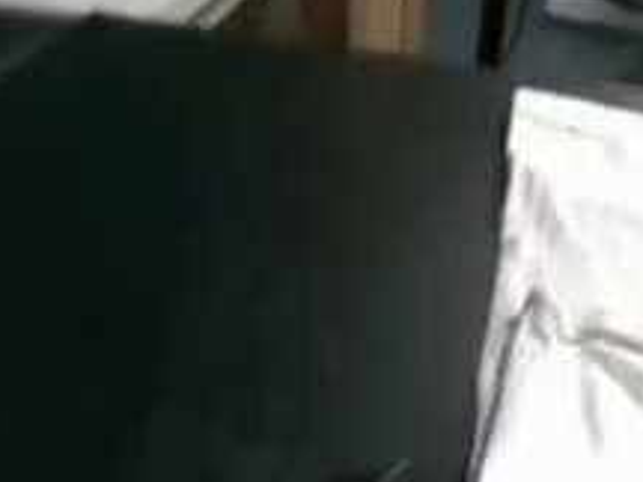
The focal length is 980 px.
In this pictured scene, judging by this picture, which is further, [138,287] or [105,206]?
[105,206]

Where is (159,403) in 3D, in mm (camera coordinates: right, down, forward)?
(-43, 46, 293)

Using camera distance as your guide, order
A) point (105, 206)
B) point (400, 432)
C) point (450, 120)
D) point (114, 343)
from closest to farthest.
point (400, 432), point (114, 343), point (105, 206), point (450, 120)

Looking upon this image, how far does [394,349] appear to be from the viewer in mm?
317

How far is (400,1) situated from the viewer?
1.867m

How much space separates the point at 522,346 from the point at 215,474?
0.349 ft

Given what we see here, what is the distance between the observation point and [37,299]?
0.340 m

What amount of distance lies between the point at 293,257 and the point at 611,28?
329.4 cm

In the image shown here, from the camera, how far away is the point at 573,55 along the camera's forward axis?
3094 millimetres

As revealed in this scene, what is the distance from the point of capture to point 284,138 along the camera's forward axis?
455 millimetres

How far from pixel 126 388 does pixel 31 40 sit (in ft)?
0.983

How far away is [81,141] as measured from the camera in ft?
1.461

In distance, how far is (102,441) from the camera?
27.9 cm

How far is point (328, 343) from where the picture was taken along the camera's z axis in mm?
320

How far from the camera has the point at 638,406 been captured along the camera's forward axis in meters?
0.289

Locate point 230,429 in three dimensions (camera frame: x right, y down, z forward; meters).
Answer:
(-0.023, 0.052, 0.284)

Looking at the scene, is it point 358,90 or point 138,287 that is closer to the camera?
point 138,287

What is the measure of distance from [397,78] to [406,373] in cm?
25.9

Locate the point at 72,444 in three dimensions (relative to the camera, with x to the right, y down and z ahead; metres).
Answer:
(-0.063, 0.054, 0.278)

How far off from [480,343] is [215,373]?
84mm

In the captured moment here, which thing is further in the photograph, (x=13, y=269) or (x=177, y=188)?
(x=177, y=188)

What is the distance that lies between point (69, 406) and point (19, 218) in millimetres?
113

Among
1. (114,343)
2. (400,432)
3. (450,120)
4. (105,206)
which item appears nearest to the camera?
(400,432)
